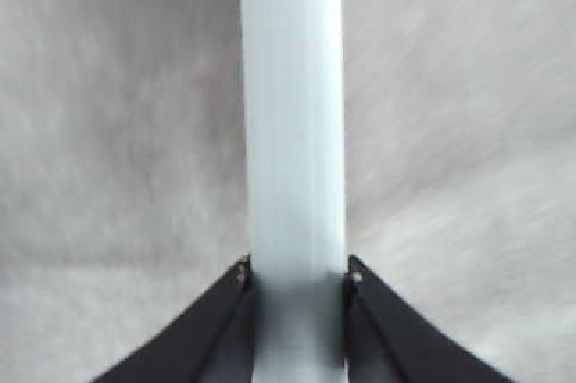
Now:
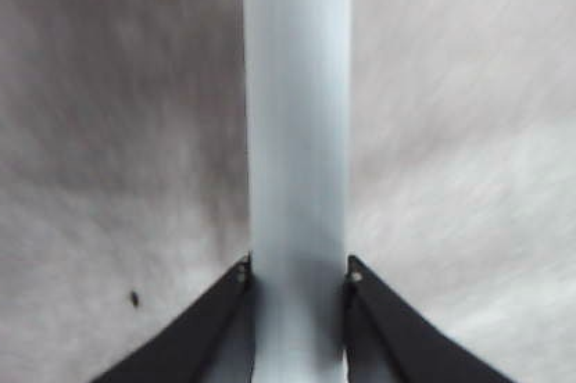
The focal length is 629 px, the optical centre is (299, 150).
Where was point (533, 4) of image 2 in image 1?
[512, 38]
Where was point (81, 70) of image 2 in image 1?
[75, 153]
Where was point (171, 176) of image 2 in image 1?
[166, 244]
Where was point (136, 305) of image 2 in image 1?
hidden
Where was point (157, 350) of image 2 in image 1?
on the gripper
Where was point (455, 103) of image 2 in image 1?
[438, 145]
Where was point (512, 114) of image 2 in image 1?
[496, 150]
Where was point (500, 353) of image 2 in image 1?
out of view
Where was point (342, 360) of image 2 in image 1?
moved
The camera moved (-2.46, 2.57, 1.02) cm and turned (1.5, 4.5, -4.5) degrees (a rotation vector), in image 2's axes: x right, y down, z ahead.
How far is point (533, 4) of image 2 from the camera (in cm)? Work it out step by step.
In image 1: (512, 38)
Lens distortion: small
With the camera's turn undone = (512, 38) rotated by (-1.5, -4.5, 4.5) degrees = (465, 72)
Parallax in x = 465 - 533 = -68 px
Pixels from centre = 465 - 299 = 166 px
Depth = (focal length * move right - pixels from centre * move ahead) / parallax = (629 * (-2.46) - 166 * 1.02) / (-68) = (-1547.34 - 169.32) / (-68) = -1716.66 / (-68) = 25.2 cm
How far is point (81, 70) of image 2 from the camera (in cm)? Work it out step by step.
In image 1: (75, 153)
Lens distortion: small
With the camera's turn undone = (75, 153) rotated by (-1.5, -4.5, 4.5) degrees = (17, 150)
Parallax in y = 150 - 70 = 80 px
Pixels from centre = 150 - 150 = 0 px
Depth = (focal length * move down - pixels from centre * move ahead) / parallax = (629 * 2.57 - 0 * 1.02) / 80 = (1616.53 - 0) / 80 = 1616.53 / 80 = 20.2 cm
